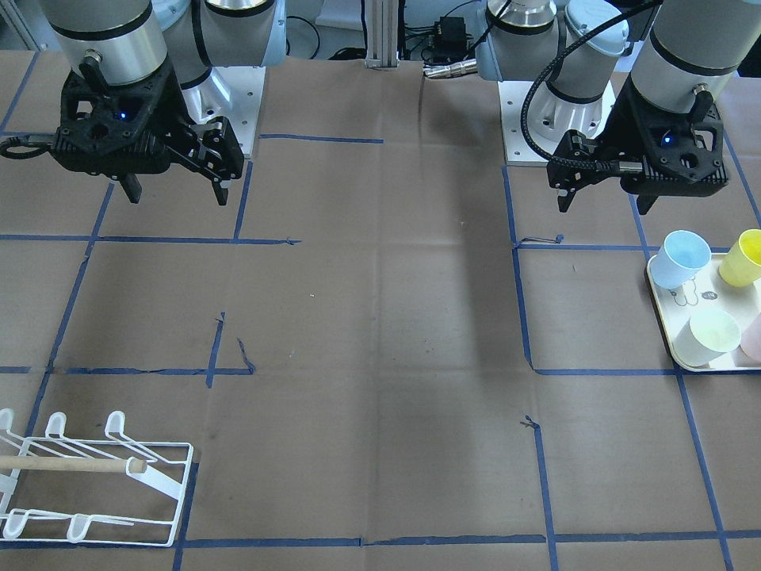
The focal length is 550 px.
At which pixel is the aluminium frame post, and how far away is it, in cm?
(382, 15), 108.7 cm
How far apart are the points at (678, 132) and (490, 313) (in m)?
0.49
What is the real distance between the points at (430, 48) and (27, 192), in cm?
166.3
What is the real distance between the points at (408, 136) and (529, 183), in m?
0.26
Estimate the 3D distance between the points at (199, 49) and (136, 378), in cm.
55.0
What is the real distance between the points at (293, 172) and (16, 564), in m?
0.72
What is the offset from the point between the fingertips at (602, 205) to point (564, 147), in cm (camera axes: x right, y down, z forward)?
-6.3, -4.6, -7.5
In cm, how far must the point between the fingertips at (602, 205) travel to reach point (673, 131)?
16.8
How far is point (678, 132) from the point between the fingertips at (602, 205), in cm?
17.1
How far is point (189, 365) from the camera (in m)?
0.84
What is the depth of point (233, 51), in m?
0.94
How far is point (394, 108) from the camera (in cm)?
114.2
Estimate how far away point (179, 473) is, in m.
0.76
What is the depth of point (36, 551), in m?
0.71
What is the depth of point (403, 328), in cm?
89.4
